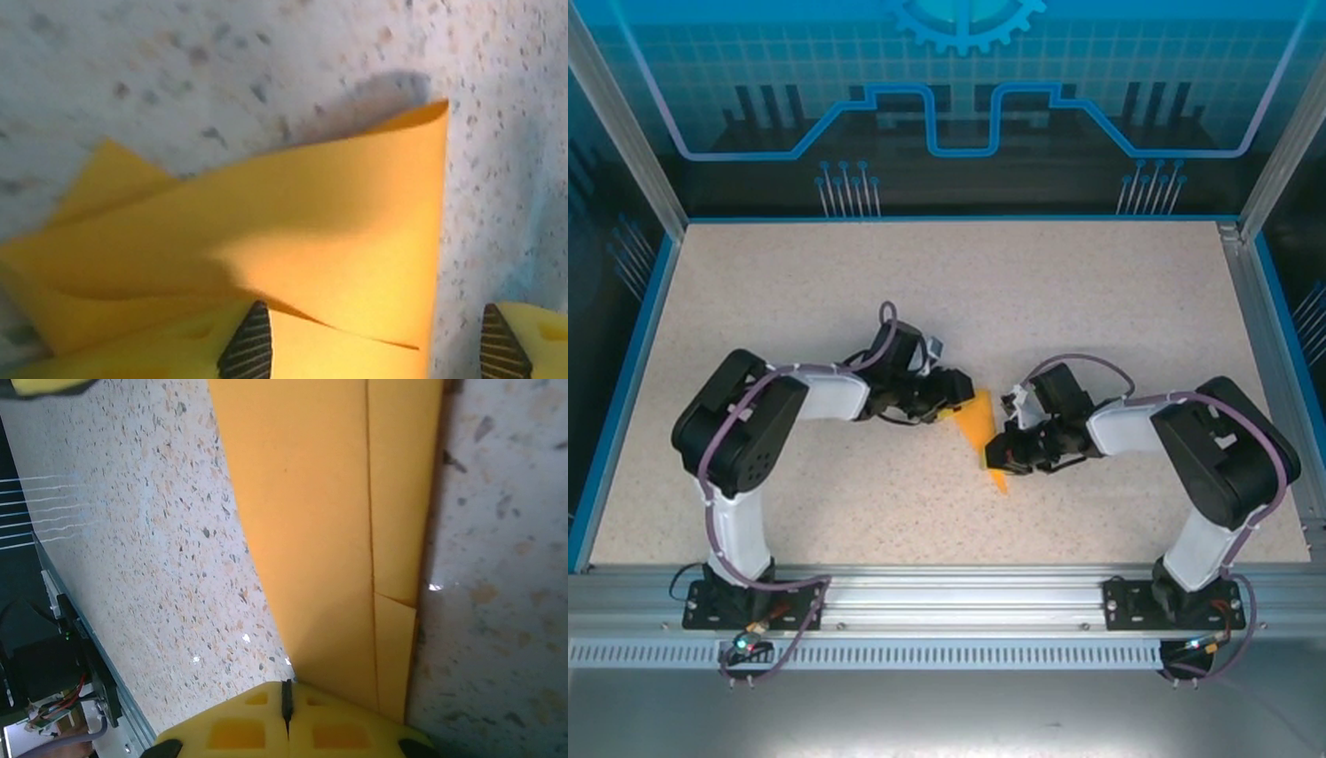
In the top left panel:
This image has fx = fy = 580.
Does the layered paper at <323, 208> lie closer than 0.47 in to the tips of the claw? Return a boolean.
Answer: false
